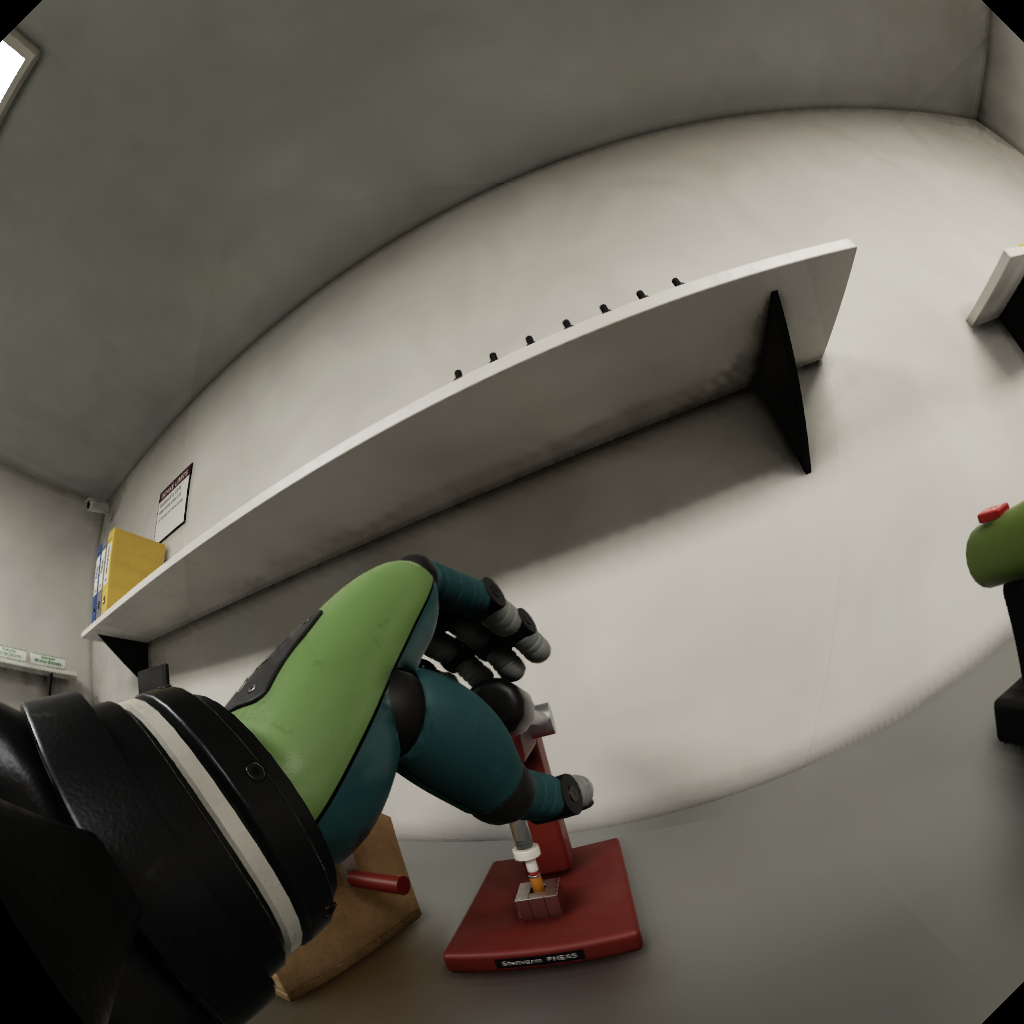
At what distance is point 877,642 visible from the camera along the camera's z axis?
16.48 inches

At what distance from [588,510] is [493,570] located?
0.597ft

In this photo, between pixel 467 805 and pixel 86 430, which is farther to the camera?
pixel 86 430

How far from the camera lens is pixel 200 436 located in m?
1.307

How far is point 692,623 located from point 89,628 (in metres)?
1.769

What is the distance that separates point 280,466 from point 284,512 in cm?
47.5

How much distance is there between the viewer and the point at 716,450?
1.965ft

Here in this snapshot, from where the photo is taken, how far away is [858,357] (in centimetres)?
53.4

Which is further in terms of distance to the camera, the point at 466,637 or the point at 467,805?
the point at 466,637

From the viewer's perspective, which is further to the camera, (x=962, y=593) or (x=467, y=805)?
(x=962, y=593)

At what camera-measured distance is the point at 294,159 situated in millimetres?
795

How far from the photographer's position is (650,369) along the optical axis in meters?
0.519

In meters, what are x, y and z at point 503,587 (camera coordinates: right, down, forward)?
(-0.014, 0.121, 0.665)

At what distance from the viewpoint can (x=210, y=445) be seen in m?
1.238

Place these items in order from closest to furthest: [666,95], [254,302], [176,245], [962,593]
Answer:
[962,593]
[666,95]
[176,245]
[254,302]

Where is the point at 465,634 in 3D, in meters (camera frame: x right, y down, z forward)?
(-0.022, 0.058, 0.191)

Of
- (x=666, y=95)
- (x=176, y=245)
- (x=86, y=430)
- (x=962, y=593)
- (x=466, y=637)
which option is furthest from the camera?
(x=86, y=430)

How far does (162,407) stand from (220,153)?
1.211 meters

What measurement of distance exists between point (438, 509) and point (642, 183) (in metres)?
1.017

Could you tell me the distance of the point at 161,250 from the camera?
841 millimetres

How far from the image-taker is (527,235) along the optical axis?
0.925 m

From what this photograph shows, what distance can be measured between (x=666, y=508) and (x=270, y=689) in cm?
60.5

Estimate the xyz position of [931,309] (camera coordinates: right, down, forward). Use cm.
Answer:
(87.3, -42.2, 47.9)
